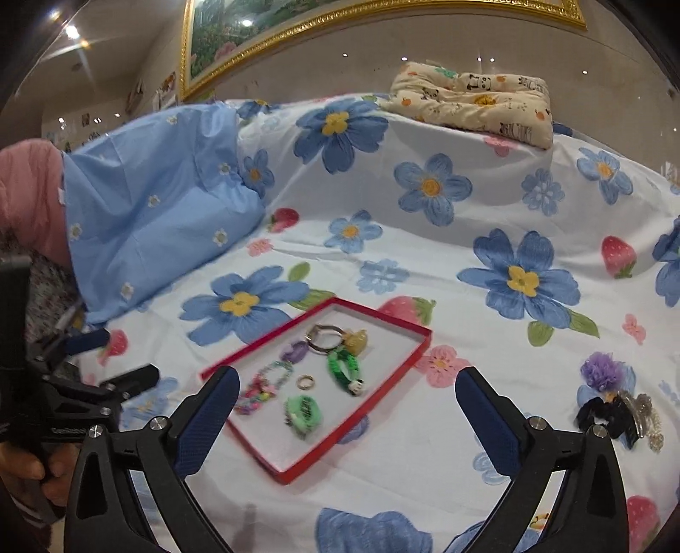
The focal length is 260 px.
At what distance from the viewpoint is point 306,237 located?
0.69m

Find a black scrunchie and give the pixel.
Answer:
(603, 417)

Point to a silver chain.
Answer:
(646, 415)

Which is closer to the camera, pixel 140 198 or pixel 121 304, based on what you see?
pixel 121 304

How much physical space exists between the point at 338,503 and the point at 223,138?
1.03 metres

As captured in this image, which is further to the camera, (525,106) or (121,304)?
(121,304)

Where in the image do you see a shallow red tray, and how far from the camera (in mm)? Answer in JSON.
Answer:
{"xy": [381, 318], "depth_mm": 433}

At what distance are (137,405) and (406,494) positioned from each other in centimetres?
37.3

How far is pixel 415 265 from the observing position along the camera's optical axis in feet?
1.80

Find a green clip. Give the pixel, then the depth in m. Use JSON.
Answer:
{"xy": [304, 410], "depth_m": 0.276}

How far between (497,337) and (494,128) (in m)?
0.47

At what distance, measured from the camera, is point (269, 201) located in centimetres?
78.7

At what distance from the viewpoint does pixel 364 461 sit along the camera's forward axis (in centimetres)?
22.7

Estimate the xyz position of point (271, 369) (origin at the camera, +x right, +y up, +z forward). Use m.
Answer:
(-0.109, -0.114, 0.366)

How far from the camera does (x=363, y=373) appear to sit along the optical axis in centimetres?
34.8

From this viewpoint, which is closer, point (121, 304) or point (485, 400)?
point (485, 400)

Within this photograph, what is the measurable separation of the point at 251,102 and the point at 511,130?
95.8cm

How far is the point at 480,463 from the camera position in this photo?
0.20m

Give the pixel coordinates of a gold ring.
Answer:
(305, 381)

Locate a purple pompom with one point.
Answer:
(603, 370)

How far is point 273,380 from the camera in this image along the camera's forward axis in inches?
13.66

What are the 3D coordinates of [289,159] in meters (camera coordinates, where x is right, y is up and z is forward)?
(-0.163, 0.385, 0.682)

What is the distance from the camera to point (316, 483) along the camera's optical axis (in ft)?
0.68
